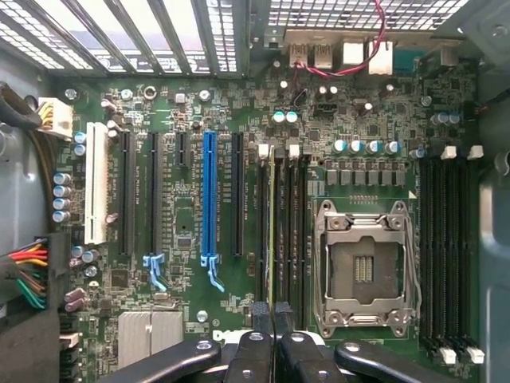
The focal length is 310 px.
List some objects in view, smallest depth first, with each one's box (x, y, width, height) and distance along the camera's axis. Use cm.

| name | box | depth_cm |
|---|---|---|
| white power connector | [37, 97, 36, 43] | 22.2 |
| white PCI slot | [84, 123, 24, 121] | 22.3 |
| black PCIe slot | [117, 132, 19, 123] | 22.7 |
| blue PCIe slot | [201, 132, 23, 160] | 22.7 |
| black PCIe slot | [147, 132, 16, 122] | 23.0 |
| black RAM slot | [175, 132, 16, 36] | 23.0 |
| black PCIe slot | [272, 158, 16, 144] | 23.4 |
| black PCIe slot | [231, 132, 14, 125] | 23.4 |
| green computer motherboard | [57, 62, 421, 321] | 23.6 |
| black PCIe slot | [255, 162, 14, 140] | 23.6 |
| black PCIe slot | [296, 155, 14, 175] | 23.7 |
| silver CPU socket | [312, 199, 110, 139] | 23.7 |
| black PCIe slot | [445, 160, 21, 178] | 23.9 |
| black PCIe slot | [433, 160, 14, 178] | 23.9 |

